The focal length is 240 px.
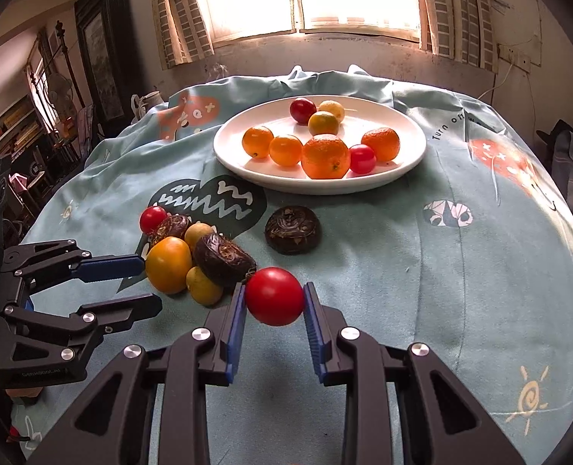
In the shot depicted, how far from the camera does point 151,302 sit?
12.0cm

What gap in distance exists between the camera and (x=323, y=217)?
190mm

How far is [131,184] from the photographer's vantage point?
0.916 feet

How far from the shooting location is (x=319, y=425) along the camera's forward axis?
93 millimetres

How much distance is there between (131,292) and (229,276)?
0.339 feet

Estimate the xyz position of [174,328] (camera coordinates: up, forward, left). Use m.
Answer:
(-0.069, 0.143, 0.079)

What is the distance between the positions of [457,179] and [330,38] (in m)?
0.974

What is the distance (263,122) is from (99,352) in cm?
34.9

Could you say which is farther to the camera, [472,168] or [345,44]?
[345,44]

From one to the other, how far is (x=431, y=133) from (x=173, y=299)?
38.0 cm

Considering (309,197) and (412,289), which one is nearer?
(412,289)

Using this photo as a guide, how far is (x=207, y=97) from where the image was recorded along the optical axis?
37.5cm

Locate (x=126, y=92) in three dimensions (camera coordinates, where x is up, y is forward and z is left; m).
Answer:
(0.926, 1.066, 1.043)

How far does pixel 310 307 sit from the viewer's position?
0.100 m

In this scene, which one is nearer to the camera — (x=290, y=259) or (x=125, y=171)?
(x=290, y=259)

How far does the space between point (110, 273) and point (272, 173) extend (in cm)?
18.0

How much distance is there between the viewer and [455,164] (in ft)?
0.675

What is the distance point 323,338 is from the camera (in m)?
0.078

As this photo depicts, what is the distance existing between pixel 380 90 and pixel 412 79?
0.714 metres

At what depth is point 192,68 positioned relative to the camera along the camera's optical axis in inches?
41.02

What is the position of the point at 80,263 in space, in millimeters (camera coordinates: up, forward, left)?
(-22, 117, 145)

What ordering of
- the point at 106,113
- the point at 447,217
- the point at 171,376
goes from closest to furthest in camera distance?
the point at 171,376 < the point at 447,217 < the point at 106,113

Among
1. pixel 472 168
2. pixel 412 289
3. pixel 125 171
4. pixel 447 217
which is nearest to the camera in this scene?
pixel 412 289
